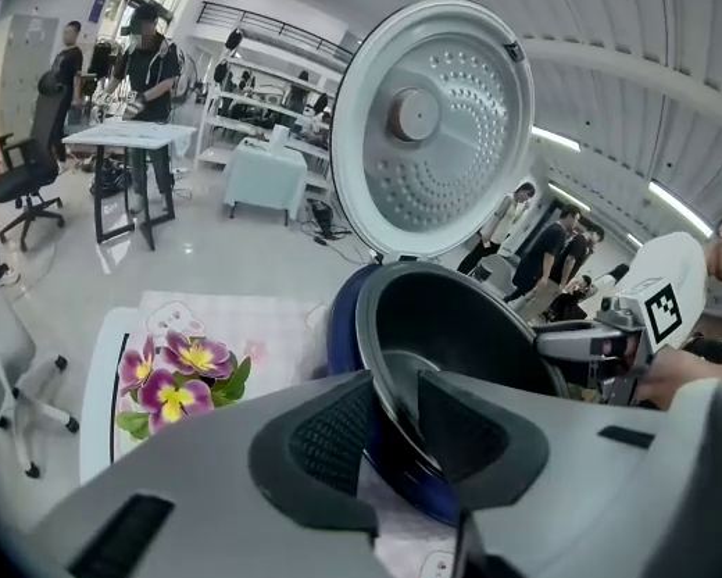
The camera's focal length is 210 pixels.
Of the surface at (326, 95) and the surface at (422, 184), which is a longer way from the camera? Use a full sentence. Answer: Ranking the surface at (326, 95) and the surface at (422, 184) by depth, the farther comes out as the surface at (326, 95).
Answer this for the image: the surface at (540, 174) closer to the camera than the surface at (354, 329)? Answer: Nope.
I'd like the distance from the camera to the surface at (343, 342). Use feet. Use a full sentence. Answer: The surface at (343, 342) is at a depth of 0.5 ft.
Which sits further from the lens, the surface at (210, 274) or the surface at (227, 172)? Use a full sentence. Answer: Looking at the surface at (227, 172) and the surface at (210, 274), the one further back is the surface at (227, 172).
